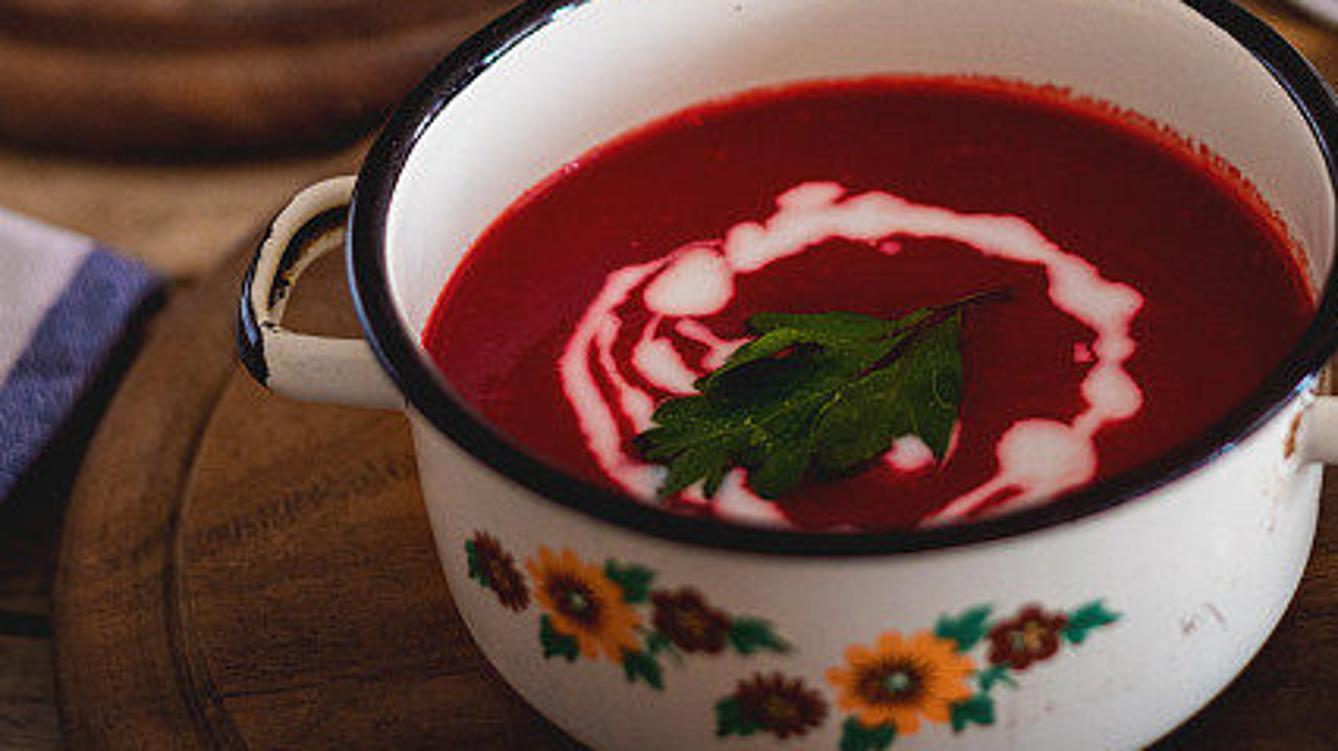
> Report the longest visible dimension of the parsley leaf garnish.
56 mm
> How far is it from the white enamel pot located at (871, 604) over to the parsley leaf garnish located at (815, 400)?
45 mm
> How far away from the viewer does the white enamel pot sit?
531 mm
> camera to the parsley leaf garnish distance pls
569 mm
